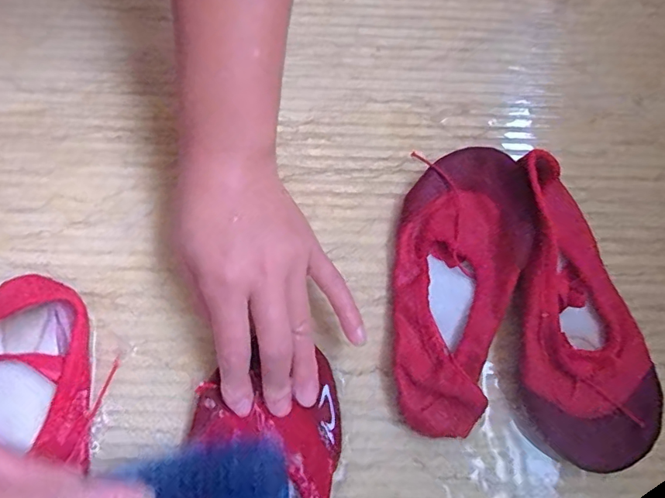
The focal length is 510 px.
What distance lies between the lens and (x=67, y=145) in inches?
13.46

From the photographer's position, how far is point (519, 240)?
301mm

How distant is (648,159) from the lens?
34.1 cm

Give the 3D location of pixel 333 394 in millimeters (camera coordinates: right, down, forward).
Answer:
(1, 86, 299)

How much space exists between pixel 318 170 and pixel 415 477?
0.199 m

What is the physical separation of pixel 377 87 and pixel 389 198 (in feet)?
0.280

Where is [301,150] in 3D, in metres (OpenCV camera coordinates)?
(-0.021, -0.067, 0.343)

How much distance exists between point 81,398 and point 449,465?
217 mm

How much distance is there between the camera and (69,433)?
28.7 cm

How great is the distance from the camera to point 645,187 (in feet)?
1.101

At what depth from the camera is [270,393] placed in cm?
28.0

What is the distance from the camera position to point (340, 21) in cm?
37.2

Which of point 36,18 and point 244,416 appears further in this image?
point 36,18

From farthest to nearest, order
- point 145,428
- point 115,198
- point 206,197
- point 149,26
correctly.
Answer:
point 149,26 → point 115,198 → point 145,428 → point 206,197

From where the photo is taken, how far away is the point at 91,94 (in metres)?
0.352

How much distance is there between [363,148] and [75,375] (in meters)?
0.226

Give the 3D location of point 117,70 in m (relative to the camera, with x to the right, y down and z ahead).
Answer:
(-0.151, -0.125, 0.358)

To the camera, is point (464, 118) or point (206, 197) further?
point (464, 118)

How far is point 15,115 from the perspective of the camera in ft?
1.139

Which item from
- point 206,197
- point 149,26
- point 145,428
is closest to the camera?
point 206,197

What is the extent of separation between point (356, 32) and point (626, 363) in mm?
282

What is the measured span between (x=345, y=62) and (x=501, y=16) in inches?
4.89

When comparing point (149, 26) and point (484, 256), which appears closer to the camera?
point (484, 256)
